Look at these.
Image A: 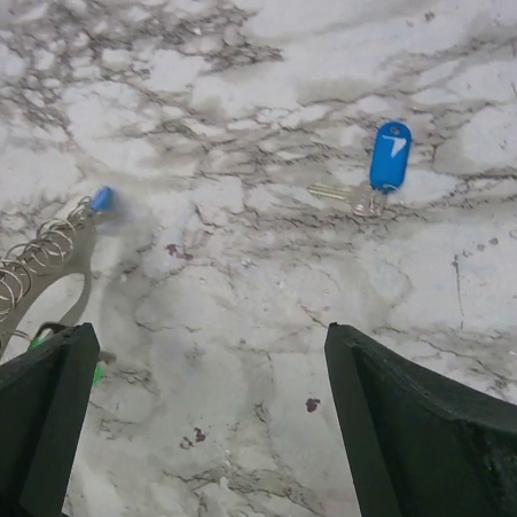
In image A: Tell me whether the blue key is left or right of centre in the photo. right
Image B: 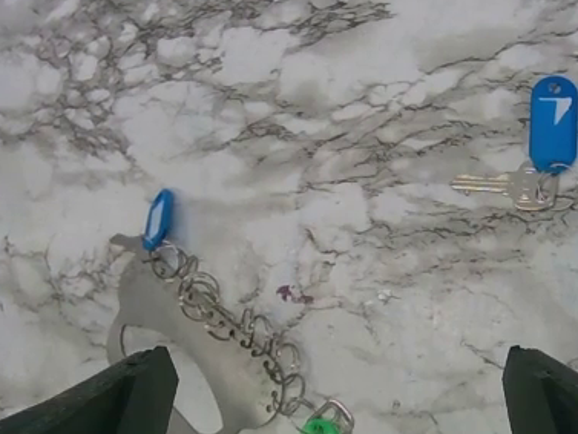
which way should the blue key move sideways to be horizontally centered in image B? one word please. left
